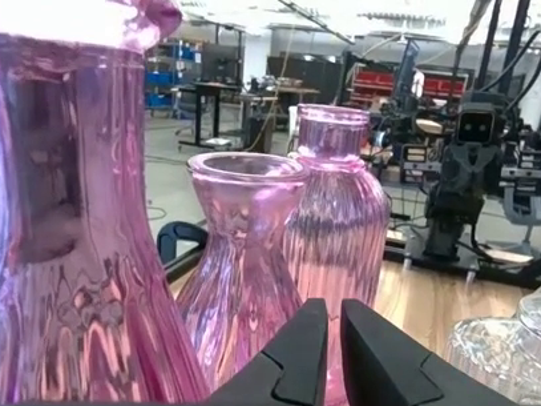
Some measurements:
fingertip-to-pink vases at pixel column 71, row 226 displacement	Left by 4.5 cm; up by 3.5 cm; back by 3.4 cm
